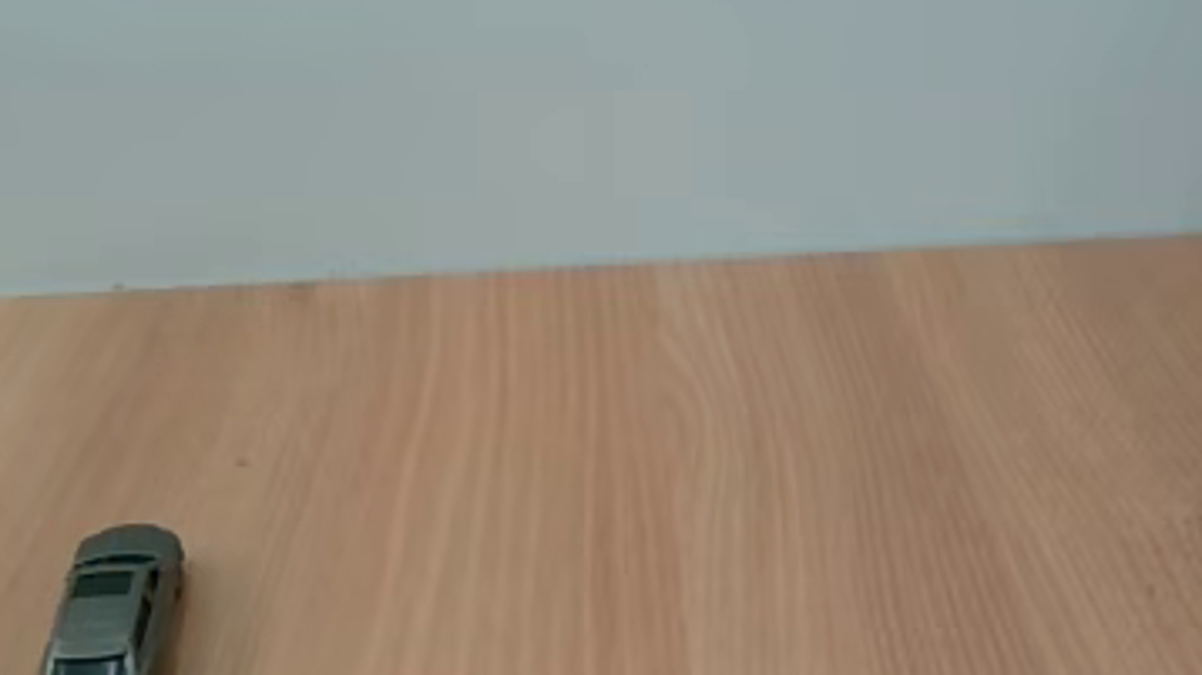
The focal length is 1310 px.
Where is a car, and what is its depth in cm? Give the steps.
Location: (112, 629)
Endpoints: (54, 621), (174, 639)
Apparent size = sqrt((174 - 54)^2 + (639 - 621)^2) = 121 px
Actual size ≈ 2.8 cm
Distance from the camera = focal length * actual size / apparent size = 1310 * 2.8 / 121 = 30.3 cm
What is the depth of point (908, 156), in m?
0.465
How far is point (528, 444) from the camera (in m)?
0.394
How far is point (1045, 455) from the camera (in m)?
0.375
